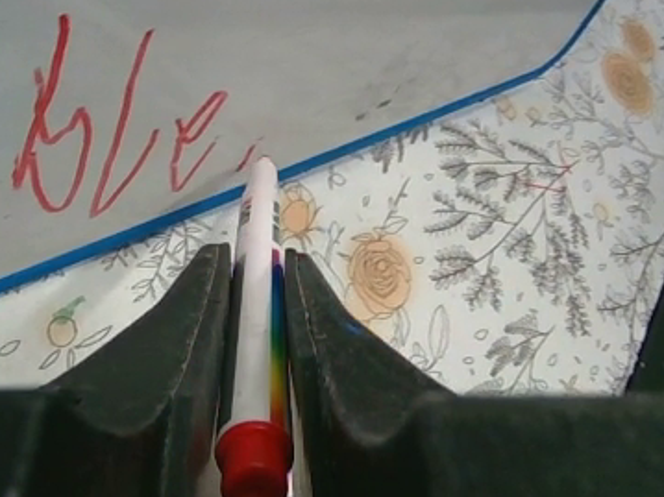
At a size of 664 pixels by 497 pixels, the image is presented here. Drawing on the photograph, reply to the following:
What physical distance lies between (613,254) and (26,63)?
0.936ft

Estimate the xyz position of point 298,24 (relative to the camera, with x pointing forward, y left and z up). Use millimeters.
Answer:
(177, 8, 56)

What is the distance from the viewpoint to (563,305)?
312mm

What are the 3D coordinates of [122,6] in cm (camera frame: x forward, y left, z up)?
(13.2, 4.0, 4.6)

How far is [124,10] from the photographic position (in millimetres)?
133

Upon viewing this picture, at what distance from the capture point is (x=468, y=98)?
299 millimetres

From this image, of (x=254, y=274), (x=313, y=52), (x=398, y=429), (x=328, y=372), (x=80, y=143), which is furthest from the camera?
(x=313, y=52)

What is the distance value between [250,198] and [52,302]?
0.07 m

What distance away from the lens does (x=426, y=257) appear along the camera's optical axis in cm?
27.8

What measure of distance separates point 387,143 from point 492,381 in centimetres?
9.7

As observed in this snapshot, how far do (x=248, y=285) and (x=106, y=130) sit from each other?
57 millimetres

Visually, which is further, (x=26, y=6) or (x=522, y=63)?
(x=522, y=63)

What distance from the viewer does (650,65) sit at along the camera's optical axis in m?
0.42

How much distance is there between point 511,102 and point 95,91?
0.772 feet

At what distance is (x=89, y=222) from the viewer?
0.19 meters

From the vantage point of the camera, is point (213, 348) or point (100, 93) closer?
point (213, 348)

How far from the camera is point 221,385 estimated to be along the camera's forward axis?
0.343ft

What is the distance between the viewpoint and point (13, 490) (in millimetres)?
31

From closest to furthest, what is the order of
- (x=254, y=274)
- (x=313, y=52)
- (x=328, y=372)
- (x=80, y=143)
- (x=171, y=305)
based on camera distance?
(x=328, y=372) < (x=171, y=305) < (x=254, y=274) < (x=80, y=143) < (x=313, y=52)

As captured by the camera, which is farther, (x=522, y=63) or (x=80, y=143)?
(x=522, y=63)

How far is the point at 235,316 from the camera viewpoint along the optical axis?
0.12 meters

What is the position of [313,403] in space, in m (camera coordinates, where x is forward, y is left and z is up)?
(0.076, 0.002, -0.016)

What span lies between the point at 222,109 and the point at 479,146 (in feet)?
0.53
